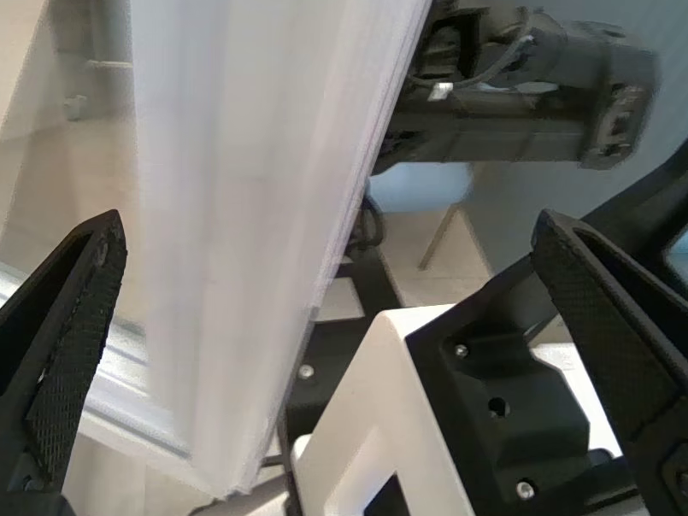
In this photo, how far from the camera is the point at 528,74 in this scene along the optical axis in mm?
557

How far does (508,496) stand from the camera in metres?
0.216

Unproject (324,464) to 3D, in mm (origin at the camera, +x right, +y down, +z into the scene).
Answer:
(-16, 151, 410)

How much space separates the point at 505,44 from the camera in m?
0.509

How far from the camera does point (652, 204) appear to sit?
21.7 centimetres

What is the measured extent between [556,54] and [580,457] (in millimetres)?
433

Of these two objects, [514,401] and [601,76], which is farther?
[601,76]

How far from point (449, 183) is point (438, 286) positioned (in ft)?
1.543

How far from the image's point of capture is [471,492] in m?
0.228

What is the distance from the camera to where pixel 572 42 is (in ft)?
1.822

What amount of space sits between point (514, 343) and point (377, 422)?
0.310 ft

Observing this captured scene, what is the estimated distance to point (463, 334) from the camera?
0.255m

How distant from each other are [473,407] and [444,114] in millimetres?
392

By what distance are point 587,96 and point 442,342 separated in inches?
18.04

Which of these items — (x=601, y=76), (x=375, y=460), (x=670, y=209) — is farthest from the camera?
(x=601, y=76)

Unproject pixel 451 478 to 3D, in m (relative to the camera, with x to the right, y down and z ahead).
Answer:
(0.044, 0.092, 0.239)

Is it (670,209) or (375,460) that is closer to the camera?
(670,209)

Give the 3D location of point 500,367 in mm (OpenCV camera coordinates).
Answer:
(66, 47, 250)

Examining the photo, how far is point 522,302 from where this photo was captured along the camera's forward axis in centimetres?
24.8

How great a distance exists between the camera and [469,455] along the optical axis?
0.756ft

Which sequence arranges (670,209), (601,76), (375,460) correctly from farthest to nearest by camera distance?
(601,76) > (375,460) > (670,209)

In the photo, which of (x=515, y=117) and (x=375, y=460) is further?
(x=515, y=117)

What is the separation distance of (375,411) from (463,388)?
0.277 feet
